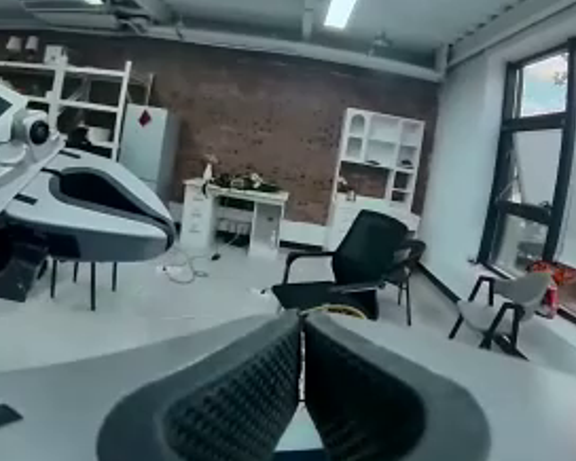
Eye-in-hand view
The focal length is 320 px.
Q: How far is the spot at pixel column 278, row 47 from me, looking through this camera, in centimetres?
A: roughly 391.2 centimetres
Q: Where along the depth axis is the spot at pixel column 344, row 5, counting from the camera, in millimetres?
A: roughly 2466 millimetres
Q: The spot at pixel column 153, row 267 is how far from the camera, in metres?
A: roughly 3.476 metres
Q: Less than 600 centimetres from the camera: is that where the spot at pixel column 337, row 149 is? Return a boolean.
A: true
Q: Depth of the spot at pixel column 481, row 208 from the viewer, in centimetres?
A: roughly 355.2 centimetres
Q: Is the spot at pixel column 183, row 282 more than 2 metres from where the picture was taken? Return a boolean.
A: true
